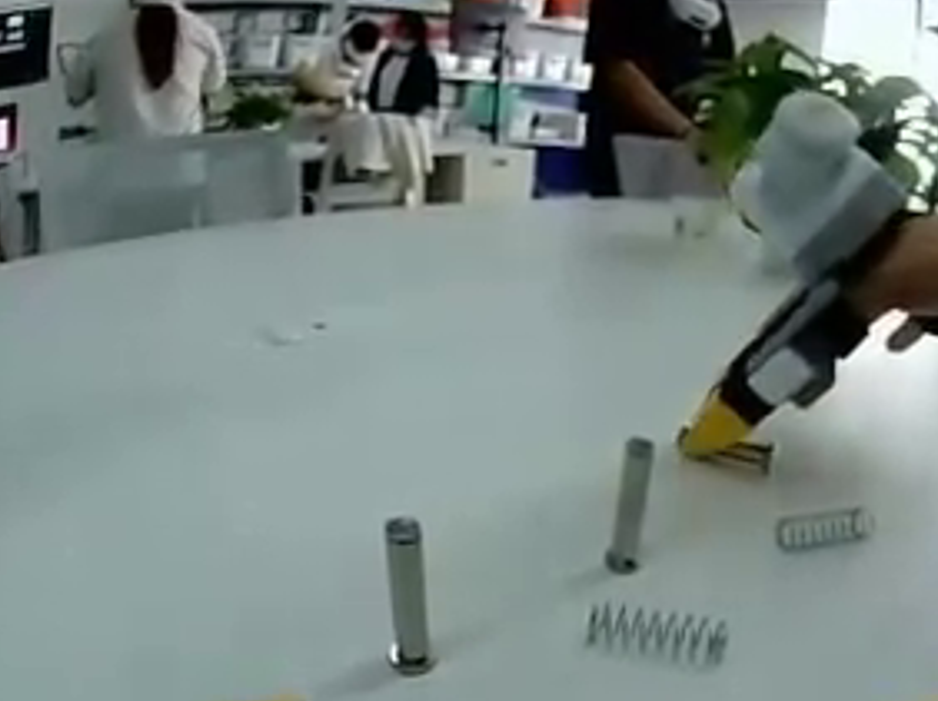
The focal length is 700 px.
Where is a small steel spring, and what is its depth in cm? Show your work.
Position in the image: (693, 639)
Edge pixels: (586, 620), (727, 646)
Span in the image = sqrt((727 - 586)^2 + (646 - 620)^2) = 143 px
Real span: about 5.8 cm
Depth = focal length * real span / span in the image = 700 * 5.8 / 143 = 28.4 cm
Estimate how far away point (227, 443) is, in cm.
38.6
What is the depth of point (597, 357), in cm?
57.4
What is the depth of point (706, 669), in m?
0.249
